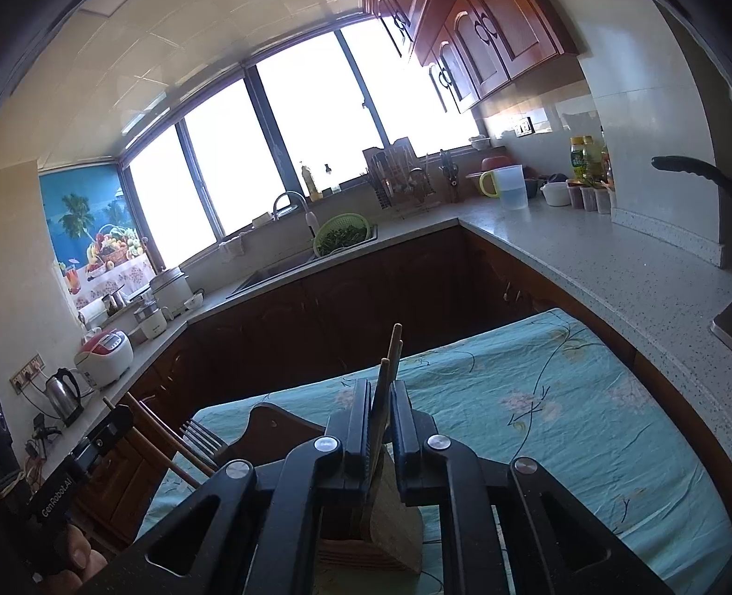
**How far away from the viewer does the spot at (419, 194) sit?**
The depth is 1378 millimeters.

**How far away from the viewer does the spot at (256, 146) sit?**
The depth is 1734 millimeters.

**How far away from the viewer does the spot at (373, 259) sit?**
The depth is 1140 millimeters.

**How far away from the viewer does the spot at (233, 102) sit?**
The depth is 1565 millimeters.

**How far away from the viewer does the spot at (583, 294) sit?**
The depth is 340 millimeters.

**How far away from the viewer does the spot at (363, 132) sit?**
The depth is 1797 millimeters.

